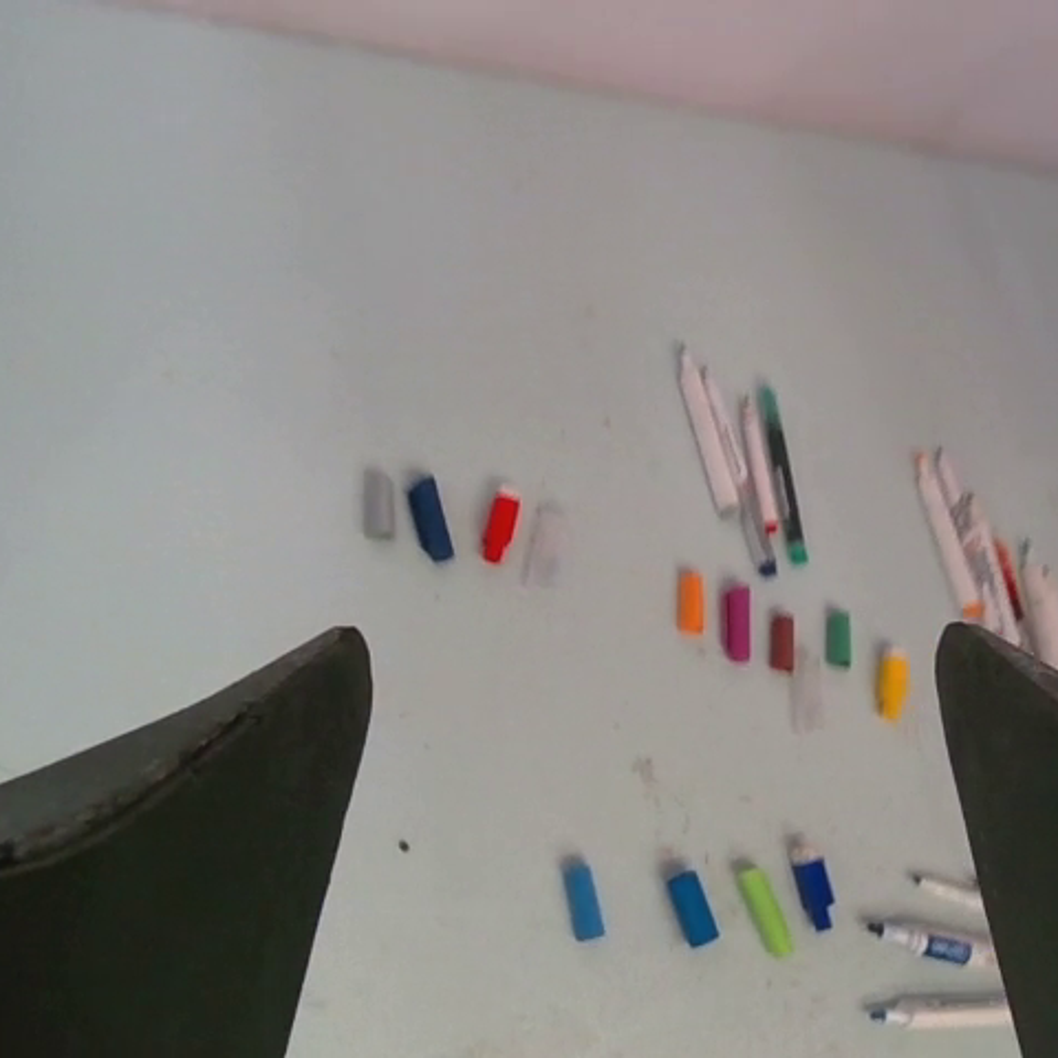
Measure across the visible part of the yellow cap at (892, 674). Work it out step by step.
Real size ≈ 4.0 cm
Edge pixels: (892, 649), (892, 721)
Apparent size = 721 - 649 = 72 px
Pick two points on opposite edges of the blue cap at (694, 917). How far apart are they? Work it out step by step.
Real size ≈ 3.3 cm
Edge pixels: (679, 873), (704, 944)
Apparent size = √((704 - 679)² + (944 - 873)²) = 75 px
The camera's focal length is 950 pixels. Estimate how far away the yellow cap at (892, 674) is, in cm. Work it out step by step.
Depth = focal length · real size / apparent size = 950 · 4.0 / 72 = 52.8 cm
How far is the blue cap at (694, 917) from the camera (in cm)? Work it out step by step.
Depth = focal length · real size / apparent size = 950 · 3.3 / 75 = 41.8 cm
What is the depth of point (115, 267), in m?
0.44
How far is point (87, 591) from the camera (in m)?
0.38
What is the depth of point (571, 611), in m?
0.47
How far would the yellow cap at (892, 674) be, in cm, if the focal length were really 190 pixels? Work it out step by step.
Depth = focal length · real size / apparent size = 190 · 4.0 / 72 = 10.6 cm
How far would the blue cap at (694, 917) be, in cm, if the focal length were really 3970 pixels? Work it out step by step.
Depth = focal length · real size / apparent size = 3970 · 3.3 / 75 = 174.7 cm
